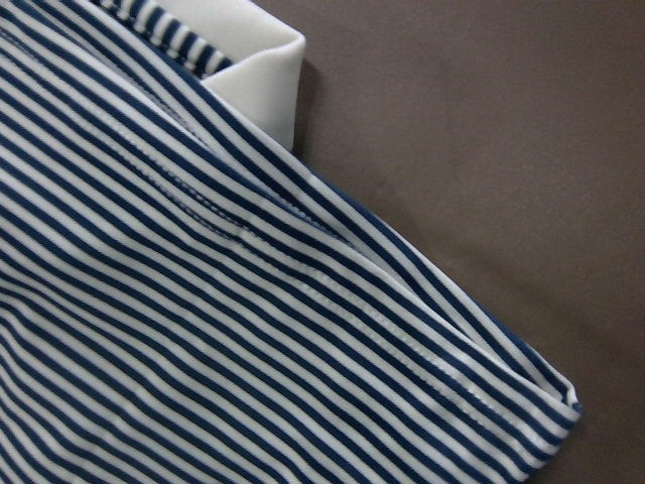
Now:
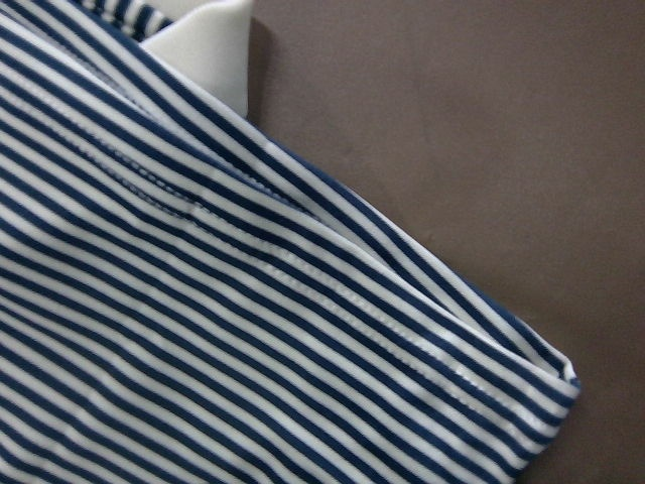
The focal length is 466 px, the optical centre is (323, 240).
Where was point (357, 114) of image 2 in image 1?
[392, 150]
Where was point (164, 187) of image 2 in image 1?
[217, 211]
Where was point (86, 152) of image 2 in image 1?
[148, 176]
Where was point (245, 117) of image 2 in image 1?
[292, 151]
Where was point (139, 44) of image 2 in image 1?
[202, 83]
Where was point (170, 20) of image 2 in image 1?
[230, 60]
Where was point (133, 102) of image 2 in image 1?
[193, 134]
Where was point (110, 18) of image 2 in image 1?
[174, 55]
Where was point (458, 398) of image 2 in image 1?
[468, 414]
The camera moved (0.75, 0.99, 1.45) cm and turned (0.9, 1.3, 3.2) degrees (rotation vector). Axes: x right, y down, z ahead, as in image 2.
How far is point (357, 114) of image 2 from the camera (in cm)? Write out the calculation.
In image 1: (392, 150)
Lens distortion: small
With the camera's turn undone = (392, 150) rotated by (-0.9, -1.3, -3.2) degrees = (376, 154)
Shift in y = 154 − 114 = 40 px
Pixels from centre = 154 − 240 = -86 px
Depth = (focal length × move down − pixels from centre × move ahead) ÷ shift = (466 × 0.99 − (-86) × 1.45) ÷ 40 = (461.34 − (-124.7)) ÷ 40 = 586.04 ÷ 40 = 14.7 cm
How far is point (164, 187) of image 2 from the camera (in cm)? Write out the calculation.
In image 1: (217, 211)
Lens distortion: small
With the camera's turn undone = (217, 211) rotated by (-0.9, -1.3, -3.2) degrees = (205, 224)
Shift in x = 205 − 164 = 41 px
Pixels from centre = 205 − 323 = -118 px
Depth = (focal length × move right − pixels from centre × move ahead) ÷ shift = (466 × 0.75 − (-118) × 1.45) ÷ 41 = (349.5 − (-171.1)) ÷ 41 = 520.6 ÷ 41 = 12.7 cm
